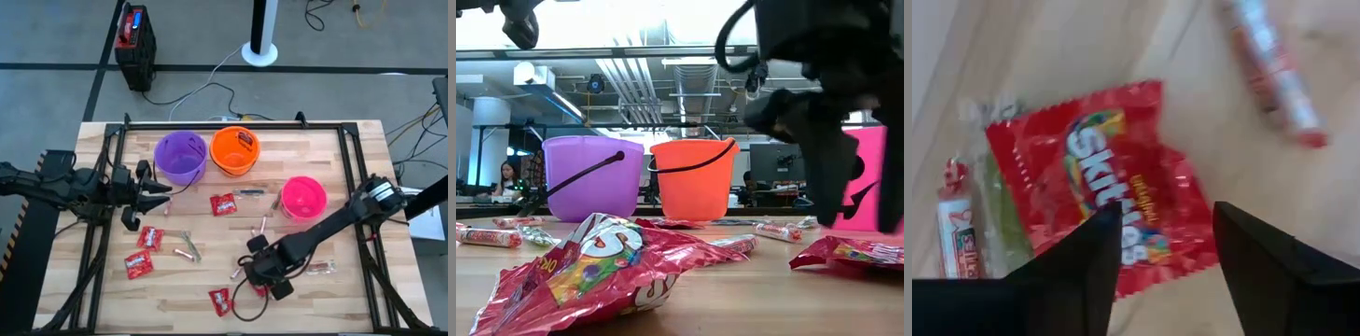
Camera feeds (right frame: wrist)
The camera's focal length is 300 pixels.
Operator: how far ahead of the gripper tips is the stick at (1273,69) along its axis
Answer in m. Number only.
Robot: 0.03
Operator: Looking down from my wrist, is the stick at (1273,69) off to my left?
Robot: nope
